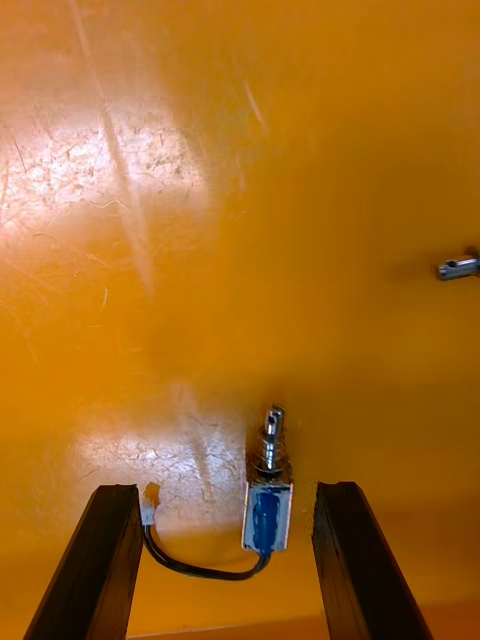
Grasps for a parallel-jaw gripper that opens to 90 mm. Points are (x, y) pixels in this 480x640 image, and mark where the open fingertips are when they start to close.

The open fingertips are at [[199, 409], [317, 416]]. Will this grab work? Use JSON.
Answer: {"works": false, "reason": "slips"}

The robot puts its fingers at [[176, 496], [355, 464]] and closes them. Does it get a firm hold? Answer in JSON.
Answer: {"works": true}

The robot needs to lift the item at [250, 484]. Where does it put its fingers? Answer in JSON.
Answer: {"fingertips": [[210, 479], [321, 482]]}

